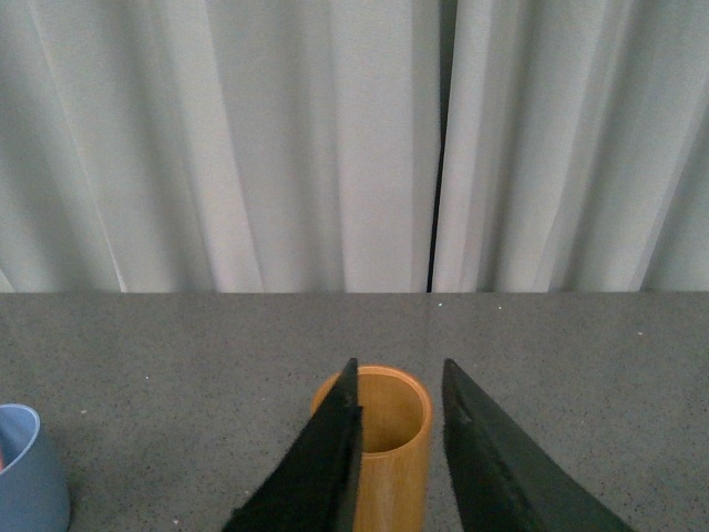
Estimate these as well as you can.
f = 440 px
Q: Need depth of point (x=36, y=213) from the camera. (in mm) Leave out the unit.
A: 642
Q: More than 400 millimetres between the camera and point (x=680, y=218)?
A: yes
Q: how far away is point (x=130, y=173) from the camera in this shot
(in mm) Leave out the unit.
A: 578
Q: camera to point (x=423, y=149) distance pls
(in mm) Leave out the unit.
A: 547
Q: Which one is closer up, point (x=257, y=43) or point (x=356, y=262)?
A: point (x=257, y=43)
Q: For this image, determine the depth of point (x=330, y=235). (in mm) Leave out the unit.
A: 644
